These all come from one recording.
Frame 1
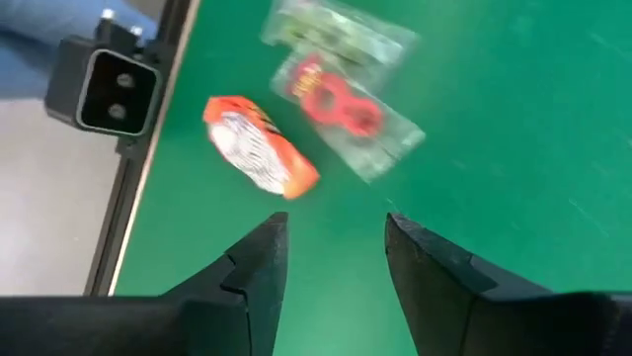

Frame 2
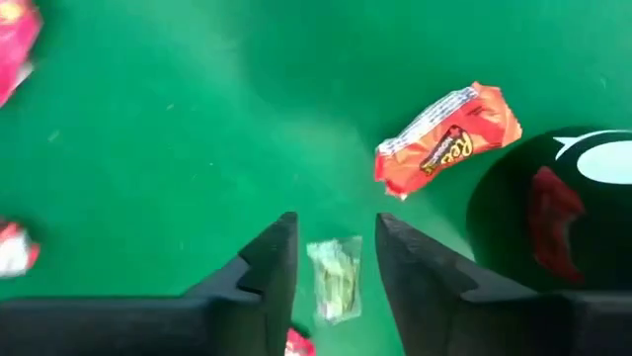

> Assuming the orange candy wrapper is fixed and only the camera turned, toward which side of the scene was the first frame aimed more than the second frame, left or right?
right
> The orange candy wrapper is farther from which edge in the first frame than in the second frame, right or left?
right
